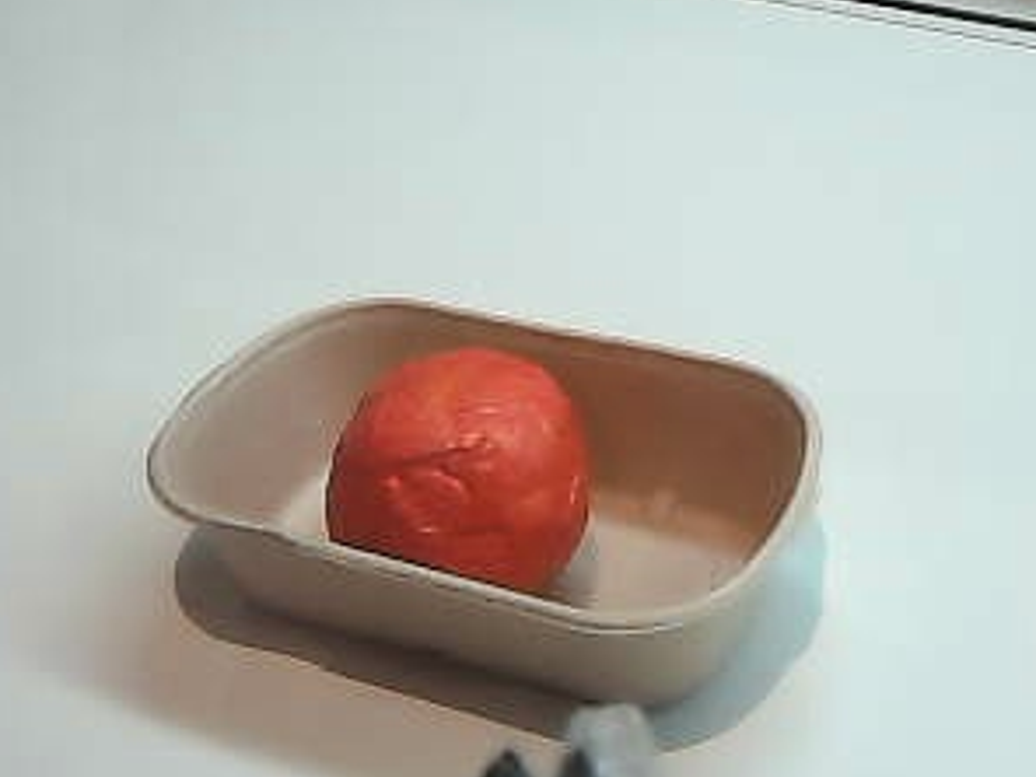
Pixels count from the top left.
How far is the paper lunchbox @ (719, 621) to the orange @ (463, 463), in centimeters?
Close to 7.8 cm.

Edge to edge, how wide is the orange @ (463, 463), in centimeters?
About 6.9 cm, judging by the image.

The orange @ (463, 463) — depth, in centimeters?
41.7 cm from the camera.

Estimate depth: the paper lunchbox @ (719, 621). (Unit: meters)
Its depth is about 0.398 m.

